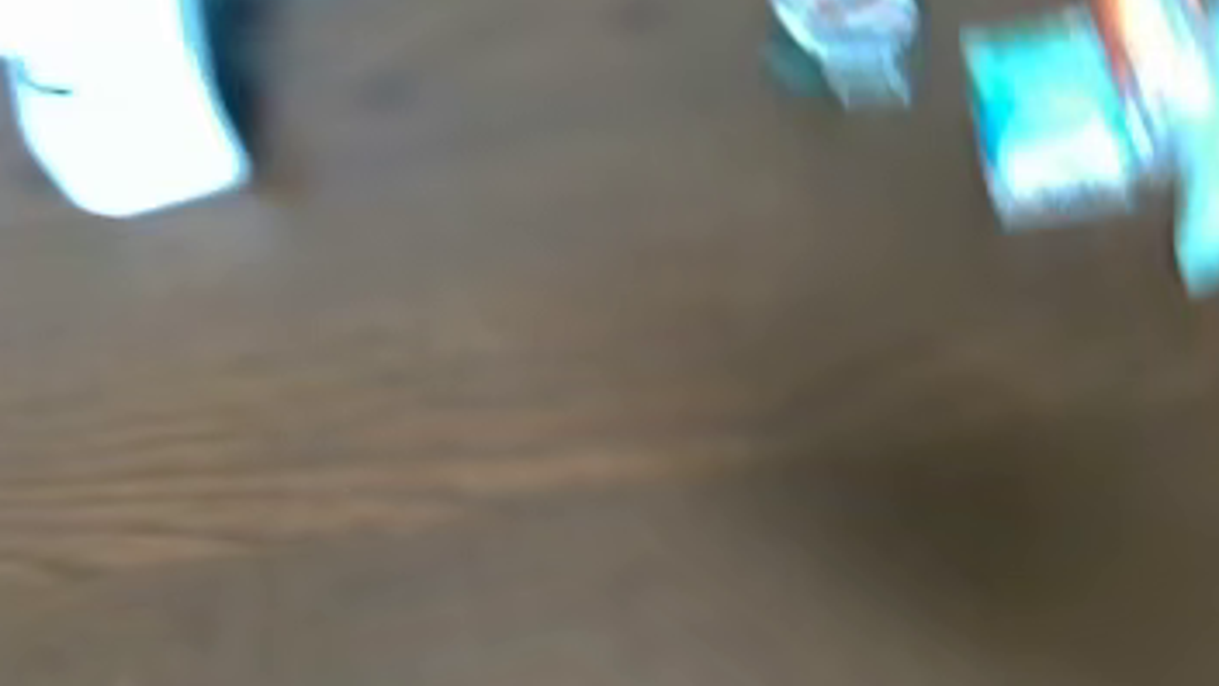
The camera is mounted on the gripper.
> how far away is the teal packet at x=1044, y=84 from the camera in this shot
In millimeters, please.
456
